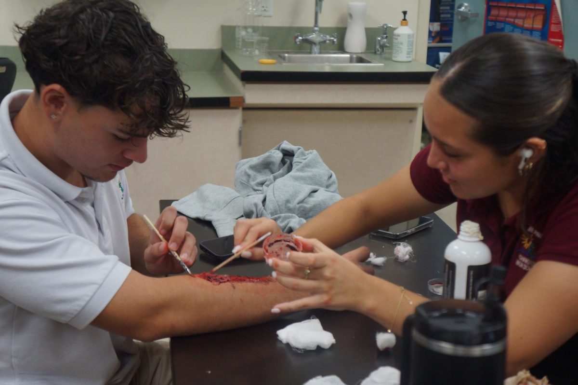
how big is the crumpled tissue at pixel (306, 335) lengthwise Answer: Around 0.3 ft.
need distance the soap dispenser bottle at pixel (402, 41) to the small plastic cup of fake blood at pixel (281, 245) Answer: Around 5.8 ft.
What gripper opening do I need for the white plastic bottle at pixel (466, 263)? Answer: Around 0.2 ft.
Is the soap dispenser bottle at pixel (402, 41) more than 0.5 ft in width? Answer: No.
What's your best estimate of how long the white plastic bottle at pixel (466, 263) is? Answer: Around 0.4 ft.
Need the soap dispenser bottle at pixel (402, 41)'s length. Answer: Around 0.6 ft.
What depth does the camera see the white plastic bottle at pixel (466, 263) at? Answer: Around 4.7 ft.
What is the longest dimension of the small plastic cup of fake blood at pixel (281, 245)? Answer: Around 0.2 ft.
